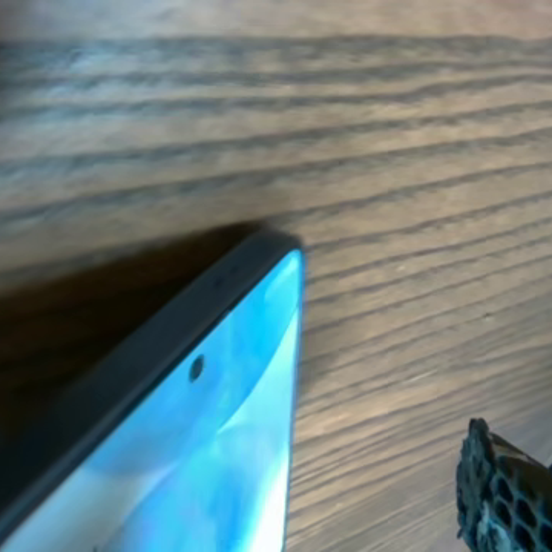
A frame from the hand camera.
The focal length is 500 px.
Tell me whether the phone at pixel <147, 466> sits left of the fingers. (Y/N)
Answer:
Y
